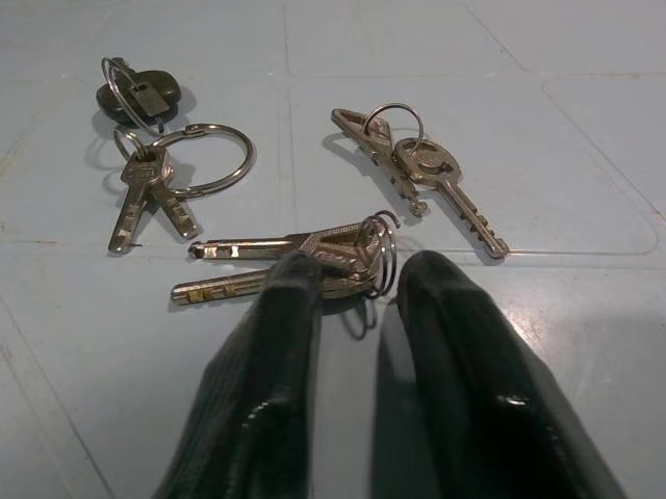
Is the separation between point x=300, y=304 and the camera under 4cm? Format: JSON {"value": false}
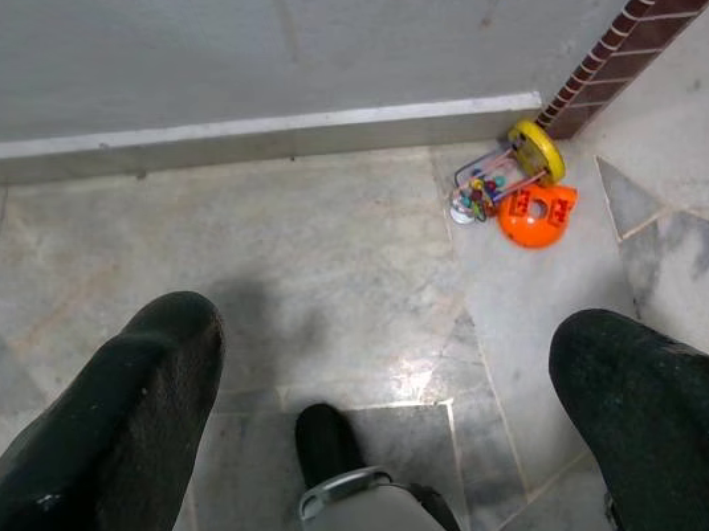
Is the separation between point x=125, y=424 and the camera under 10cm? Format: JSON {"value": true}
